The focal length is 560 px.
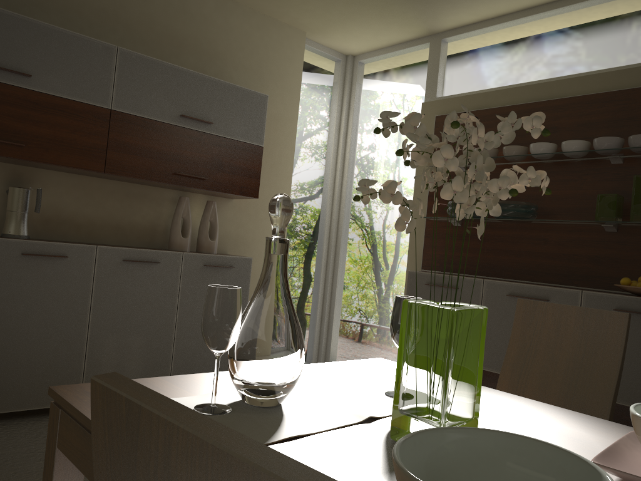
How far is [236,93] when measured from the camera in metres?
3.99

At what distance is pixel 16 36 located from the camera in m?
3.03

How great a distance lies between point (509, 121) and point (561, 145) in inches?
109

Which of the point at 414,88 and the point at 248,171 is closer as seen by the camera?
the point at 248,171

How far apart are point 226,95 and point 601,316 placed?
2.99 m

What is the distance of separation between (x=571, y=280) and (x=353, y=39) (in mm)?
2788

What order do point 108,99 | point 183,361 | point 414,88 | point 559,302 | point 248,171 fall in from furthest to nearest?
point 414,88
point 248,171
point 183,361
point 108,99
point 559,302

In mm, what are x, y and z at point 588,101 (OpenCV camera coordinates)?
(1681, -875, 3487)

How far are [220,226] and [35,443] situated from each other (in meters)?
2.02

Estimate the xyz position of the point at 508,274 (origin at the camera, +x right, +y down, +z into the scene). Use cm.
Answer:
(128, 23, 379)

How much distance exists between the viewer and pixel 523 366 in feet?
5.92

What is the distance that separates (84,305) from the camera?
11.0 feet

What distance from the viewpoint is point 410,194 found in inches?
184

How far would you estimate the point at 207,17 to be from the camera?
4183mm

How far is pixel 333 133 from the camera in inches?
207

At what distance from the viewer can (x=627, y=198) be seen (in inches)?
129

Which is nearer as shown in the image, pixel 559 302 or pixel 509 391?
pixel 509 391

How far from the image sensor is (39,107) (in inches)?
123

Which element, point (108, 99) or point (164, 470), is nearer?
point (164, 470)

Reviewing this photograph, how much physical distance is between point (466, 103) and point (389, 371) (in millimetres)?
3110

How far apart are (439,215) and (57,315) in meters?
2.72

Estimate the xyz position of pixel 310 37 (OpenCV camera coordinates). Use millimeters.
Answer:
(-92, -1805, 4933)

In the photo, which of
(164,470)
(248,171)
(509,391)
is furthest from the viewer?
(248,171)
